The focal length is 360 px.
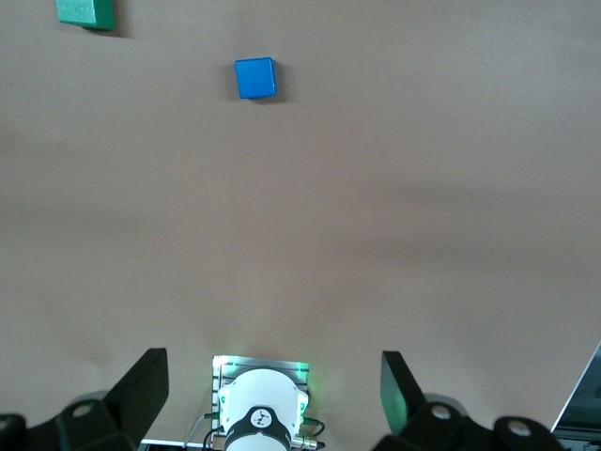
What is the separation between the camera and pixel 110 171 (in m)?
0.584

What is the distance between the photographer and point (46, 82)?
0.534 meters

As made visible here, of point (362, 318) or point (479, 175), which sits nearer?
point (479, 175)

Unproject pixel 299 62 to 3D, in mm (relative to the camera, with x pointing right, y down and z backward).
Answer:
(-6, -240, -528)

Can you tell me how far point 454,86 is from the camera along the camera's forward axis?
54.1 cm

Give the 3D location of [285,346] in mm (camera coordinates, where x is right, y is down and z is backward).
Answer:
(-34, 235, -717)

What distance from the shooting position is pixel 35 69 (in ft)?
1.731

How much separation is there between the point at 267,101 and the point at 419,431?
52.0 centimetres

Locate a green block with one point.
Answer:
[87, 12]

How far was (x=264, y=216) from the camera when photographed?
2.020ft

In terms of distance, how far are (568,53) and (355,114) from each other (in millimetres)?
319

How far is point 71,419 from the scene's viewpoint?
101 mm

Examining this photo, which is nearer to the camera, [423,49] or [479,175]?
[423,49]

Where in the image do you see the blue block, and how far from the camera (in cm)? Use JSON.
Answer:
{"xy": [255, 77], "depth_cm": 49.2}

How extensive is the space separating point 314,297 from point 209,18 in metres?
0.480

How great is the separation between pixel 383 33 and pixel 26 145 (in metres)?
0.572

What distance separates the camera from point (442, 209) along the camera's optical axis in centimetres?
61.4

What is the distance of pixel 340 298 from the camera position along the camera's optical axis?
0.677 metres

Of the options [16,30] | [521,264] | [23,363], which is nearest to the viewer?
[16,30]
